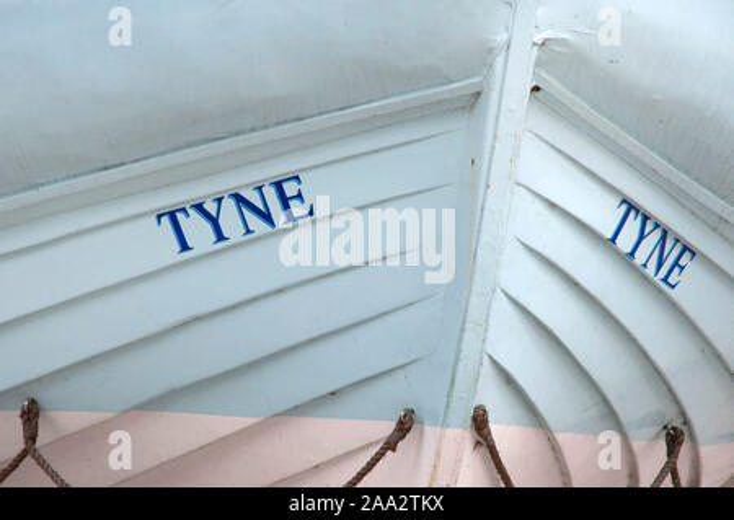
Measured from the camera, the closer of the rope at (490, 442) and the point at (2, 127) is the point at (2, 127).
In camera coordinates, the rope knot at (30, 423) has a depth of 2.27 meters.
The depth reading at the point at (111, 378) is 2.29 meters.
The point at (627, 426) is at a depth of 2.56 meters.
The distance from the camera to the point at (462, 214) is 2.21 meters.
